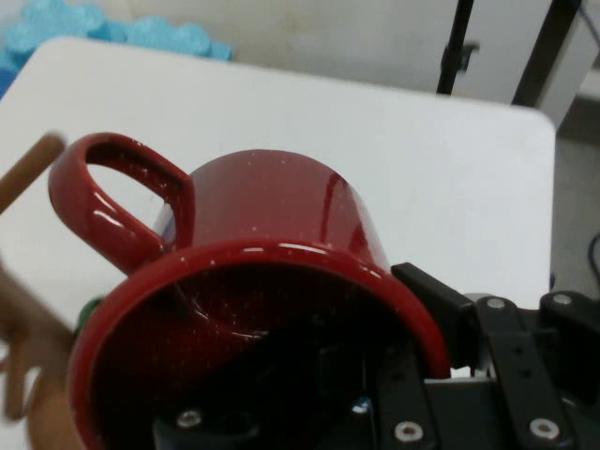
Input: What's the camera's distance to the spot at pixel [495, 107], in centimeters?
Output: 61.9
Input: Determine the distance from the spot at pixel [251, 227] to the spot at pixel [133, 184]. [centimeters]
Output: 47.3
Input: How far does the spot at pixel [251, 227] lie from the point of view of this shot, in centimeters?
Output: 13.1
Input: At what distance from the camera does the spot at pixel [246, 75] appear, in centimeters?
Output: 66.1
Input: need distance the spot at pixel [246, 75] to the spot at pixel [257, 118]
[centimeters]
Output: 7.1
